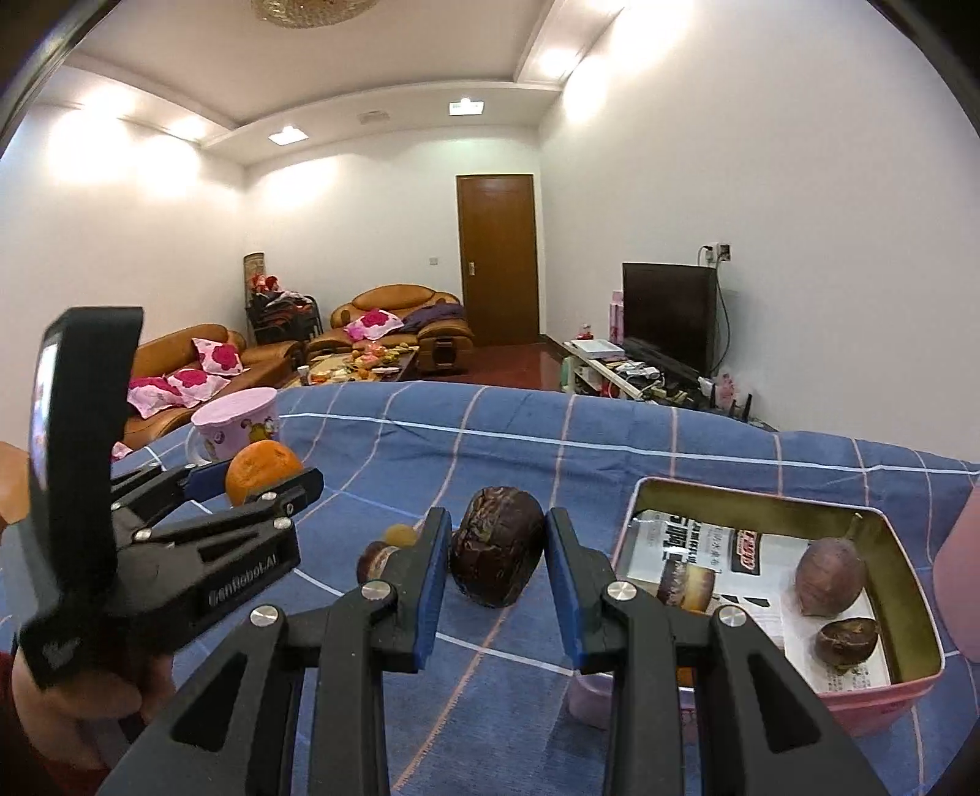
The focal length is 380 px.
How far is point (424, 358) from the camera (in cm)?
327.9
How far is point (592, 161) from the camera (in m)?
2.359
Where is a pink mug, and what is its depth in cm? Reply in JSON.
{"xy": [243, 418], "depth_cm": 29.8}
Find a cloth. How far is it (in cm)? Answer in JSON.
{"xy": [423, 316], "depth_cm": 350.4}
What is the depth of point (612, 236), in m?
2.311
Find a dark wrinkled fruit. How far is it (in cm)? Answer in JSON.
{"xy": [498, 542], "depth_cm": 10.0}
